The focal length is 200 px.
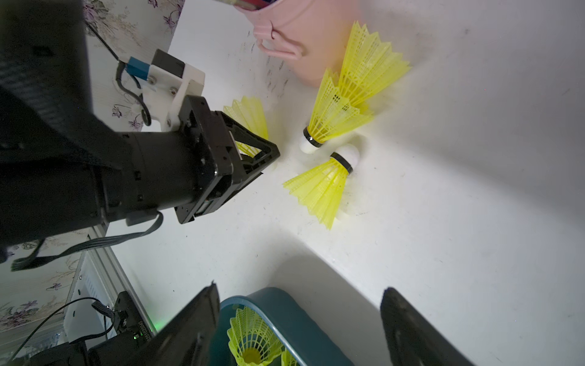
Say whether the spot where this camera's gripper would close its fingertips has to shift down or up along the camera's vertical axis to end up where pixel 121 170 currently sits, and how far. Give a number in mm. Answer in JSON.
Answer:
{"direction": "up", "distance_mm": 57}

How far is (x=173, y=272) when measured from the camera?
0.345 meters

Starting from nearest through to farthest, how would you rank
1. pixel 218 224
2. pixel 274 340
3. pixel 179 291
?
pixel 274 340 < pixel 218 224 < pixel 179 291

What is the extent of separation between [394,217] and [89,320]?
0.699 meters

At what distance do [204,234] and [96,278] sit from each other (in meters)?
0.390

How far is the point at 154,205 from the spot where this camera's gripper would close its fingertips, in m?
0.113

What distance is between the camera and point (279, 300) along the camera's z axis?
0.218 meters

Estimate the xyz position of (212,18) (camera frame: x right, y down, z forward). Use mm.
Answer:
(-135, -256, 344)

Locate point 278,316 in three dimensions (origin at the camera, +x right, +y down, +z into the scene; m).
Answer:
(-0.013, 0.117, 0.191)

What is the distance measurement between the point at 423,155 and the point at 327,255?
0.132 meters

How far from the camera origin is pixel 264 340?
23.8 cm

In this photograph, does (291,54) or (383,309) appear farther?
(291,54)

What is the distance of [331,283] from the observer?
21.9cm

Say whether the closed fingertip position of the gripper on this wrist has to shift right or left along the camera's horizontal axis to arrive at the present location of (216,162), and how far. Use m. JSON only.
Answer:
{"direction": "left", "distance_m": 0.052}

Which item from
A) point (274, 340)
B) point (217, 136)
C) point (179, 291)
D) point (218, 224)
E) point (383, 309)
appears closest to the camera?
point (383, 309)

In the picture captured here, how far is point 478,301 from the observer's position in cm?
16.4

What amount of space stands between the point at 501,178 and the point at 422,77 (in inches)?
4.08

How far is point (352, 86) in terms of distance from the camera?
0.192 metres

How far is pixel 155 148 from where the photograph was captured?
0.463 ft

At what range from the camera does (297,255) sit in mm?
240

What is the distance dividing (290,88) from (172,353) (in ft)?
0.838

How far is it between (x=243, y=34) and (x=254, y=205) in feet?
0.781

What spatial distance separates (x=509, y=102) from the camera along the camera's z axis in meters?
0.163

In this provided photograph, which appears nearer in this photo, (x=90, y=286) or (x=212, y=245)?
(x=212, y=245)

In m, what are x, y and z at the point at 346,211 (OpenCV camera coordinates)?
(0.057, 0.029, 0.217)

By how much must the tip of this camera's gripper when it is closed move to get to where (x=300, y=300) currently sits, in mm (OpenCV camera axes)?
(9, 76, 139)

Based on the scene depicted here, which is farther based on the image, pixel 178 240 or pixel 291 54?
pixel 178 240
